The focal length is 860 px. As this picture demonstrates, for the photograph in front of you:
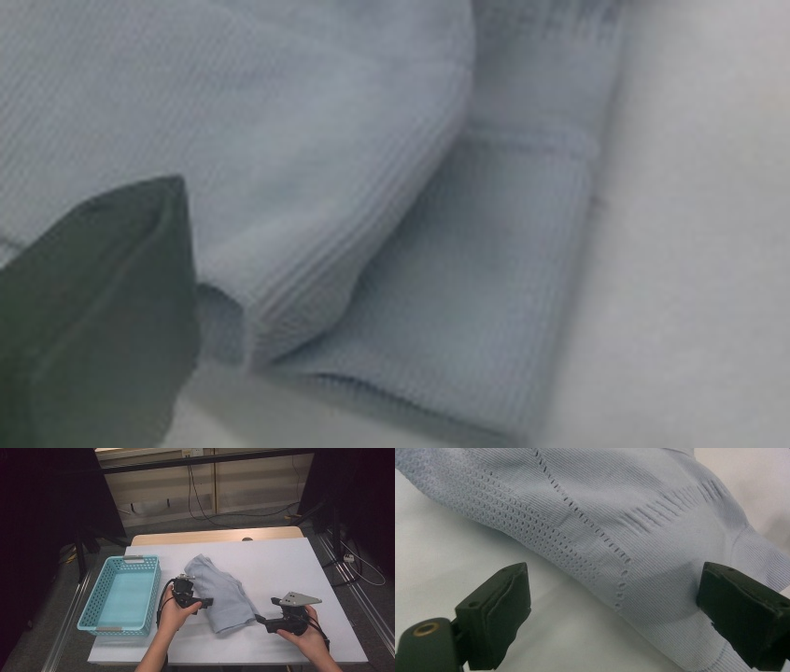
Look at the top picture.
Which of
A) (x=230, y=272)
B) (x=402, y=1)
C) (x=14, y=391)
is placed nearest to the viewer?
(x=14, y=391)

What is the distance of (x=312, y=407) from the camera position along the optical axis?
0.503ft

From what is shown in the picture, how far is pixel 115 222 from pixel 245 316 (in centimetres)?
5.2

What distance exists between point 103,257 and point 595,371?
0.311 ft

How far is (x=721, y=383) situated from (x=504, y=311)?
0.039 metres

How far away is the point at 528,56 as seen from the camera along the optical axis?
17.8 centimetres

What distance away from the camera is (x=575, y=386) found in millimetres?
148

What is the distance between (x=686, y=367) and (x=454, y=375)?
4.0 cm

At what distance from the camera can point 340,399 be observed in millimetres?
153

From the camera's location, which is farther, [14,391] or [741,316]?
[741,316]

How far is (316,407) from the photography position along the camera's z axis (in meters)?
0.153

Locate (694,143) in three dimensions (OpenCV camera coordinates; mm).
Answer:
(63, -17, 174)

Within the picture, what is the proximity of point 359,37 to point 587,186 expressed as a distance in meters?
0.054

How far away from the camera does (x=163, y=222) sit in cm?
8.7

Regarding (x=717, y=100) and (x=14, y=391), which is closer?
(x=14, y=391)

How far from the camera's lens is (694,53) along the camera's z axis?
0.189m

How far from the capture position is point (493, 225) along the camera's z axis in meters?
0.167

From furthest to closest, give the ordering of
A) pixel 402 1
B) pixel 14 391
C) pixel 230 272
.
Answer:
pixel 402 1 → pixel 230 272 → pixel 14 391

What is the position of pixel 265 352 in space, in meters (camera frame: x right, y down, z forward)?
(-0.020, 0.020, 0.140)

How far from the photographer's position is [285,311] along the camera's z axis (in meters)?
0.134

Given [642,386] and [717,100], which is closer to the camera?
[642,386]

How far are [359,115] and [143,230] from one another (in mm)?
72

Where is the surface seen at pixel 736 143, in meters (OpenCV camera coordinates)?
(0.071, -0.017, 0.172)
